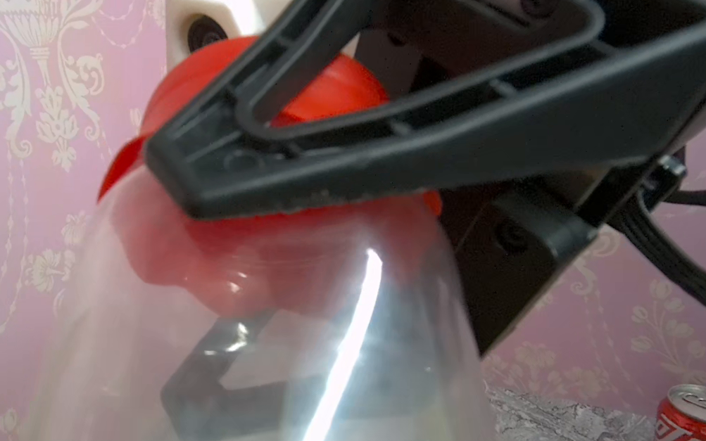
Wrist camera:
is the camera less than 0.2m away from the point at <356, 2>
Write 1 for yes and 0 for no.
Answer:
1
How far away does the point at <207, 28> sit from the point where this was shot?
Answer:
approximately 0.158m
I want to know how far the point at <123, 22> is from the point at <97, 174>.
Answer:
approximately 0.201m
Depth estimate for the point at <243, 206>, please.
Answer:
approximately 0.062m
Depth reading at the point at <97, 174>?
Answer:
approximately 0.563m
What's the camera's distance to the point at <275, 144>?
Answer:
approximately 0.067m
